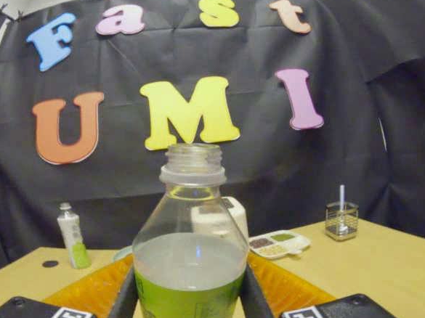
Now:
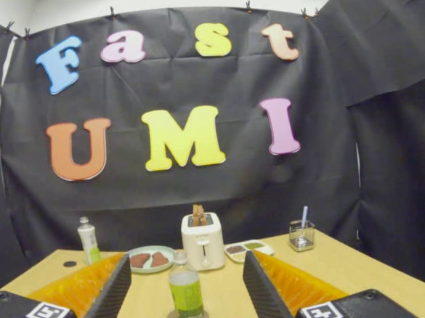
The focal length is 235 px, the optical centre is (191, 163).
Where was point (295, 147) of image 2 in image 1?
[318, 121]
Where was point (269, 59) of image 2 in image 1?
[280, 31]
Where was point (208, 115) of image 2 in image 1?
[217, 86]
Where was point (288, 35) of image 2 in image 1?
[297, 10]
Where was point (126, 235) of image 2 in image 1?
[123, 228]
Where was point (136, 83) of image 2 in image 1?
[134, 55]
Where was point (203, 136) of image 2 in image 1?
[212, 109]
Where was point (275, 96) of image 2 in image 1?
[291, 67]
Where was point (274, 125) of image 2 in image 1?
[293, 97]
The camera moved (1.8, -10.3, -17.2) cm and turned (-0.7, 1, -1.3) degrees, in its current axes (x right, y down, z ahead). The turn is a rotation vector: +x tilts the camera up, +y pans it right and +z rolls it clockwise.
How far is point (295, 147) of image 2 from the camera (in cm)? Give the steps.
Same point in image 1: (318, 121)
Lens distortion: too large to triangulate
Depth by eye ≈ 102.4 cm
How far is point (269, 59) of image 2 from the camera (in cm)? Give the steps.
Same point in image 1: (280, 31)
Lens distortion: too large to triangulate
Depth by eye ≈ 104.6 cm
